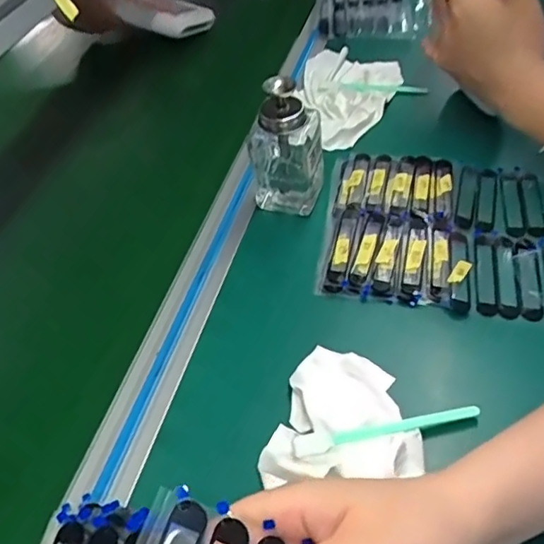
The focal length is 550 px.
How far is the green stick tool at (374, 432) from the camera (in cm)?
34.7
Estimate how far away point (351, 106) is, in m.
0.598
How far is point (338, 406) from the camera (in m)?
0.335
